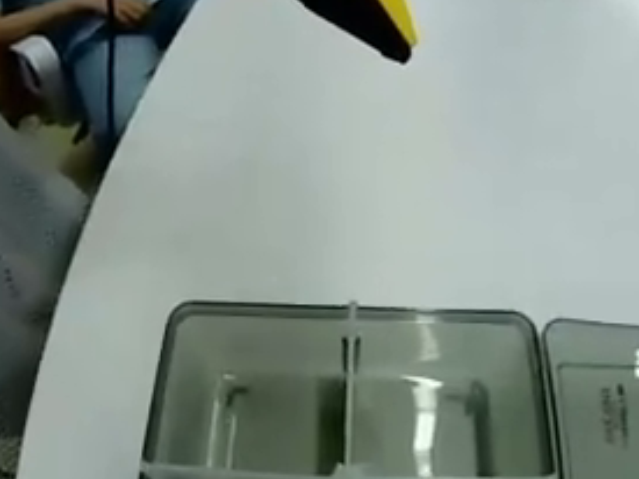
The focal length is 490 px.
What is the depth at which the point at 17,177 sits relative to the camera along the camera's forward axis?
8.39 inches

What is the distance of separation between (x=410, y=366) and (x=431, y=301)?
0.041 metres

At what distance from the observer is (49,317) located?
0.735 feet

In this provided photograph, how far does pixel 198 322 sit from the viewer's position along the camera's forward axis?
0.149 m

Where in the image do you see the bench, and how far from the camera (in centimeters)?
[528, 117], 28.0 centimeters

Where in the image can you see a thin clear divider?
[347, 396]

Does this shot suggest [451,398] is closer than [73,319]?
Yes

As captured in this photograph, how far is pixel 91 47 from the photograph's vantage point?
2.802ft

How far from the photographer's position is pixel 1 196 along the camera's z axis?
205 mm

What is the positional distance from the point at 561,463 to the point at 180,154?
23.7 centimetres

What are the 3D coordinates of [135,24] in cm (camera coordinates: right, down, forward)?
(-36.8, -45.0, 88.5)

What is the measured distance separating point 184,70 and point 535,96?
0.236 meters

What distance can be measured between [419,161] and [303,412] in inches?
5.74

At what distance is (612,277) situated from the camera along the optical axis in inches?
8.11

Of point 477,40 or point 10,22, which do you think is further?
point 10,22

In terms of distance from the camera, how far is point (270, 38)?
1.128 feet

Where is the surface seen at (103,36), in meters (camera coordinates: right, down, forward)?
(-0.428, -0.425, 0.864)

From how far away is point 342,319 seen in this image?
14.8 centimetres

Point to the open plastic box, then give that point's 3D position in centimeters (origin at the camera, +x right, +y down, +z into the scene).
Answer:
[166,440], at (-4.6, 5.7, 12.9)
